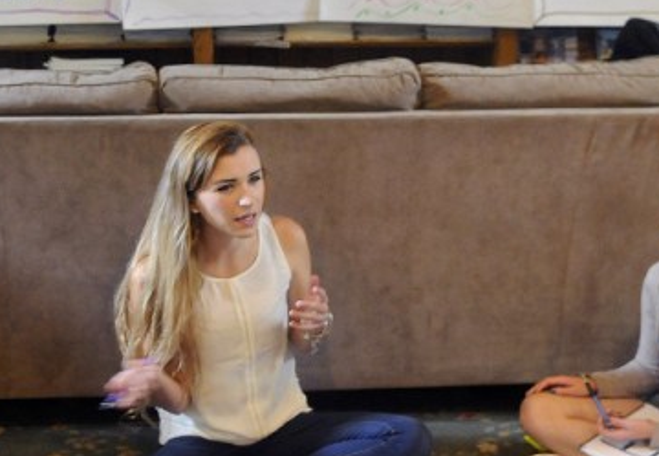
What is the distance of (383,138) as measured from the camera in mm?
2846

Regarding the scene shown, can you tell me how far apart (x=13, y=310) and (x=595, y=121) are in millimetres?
1457

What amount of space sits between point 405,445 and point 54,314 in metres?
0.92

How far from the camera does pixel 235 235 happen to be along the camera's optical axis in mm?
2506

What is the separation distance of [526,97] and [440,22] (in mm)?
1085

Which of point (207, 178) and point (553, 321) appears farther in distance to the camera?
point (553, 321)

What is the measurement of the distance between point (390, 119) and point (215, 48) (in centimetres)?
142

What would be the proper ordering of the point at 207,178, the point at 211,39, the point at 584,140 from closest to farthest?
the point at 207,178
the point at 584,140
the point at 211,39

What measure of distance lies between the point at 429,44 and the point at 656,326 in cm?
164

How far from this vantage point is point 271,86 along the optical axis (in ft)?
9.46

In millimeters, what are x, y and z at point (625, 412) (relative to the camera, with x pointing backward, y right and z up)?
(-2738, 668, -418)

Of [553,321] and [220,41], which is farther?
[220,41]

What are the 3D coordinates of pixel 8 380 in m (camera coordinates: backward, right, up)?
(-2.93, -0.78, -0.37)

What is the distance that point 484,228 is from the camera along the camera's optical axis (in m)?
2.92

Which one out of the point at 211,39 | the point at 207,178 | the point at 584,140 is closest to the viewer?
the point at 207,178

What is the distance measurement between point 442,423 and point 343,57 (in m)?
1.72

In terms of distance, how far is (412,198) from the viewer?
9.47ft

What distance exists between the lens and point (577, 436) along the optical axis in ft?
8.83

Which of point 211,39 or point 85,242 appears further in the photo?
point 211,39

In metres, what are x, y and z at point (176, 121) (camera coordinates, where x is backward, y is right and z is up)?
(-2.80, -0.35, 0.25)

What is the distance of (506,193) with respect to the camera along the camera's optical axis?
2.91 m

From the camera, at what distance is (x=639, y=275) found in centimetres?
296

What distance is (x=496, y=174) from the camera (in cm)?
290
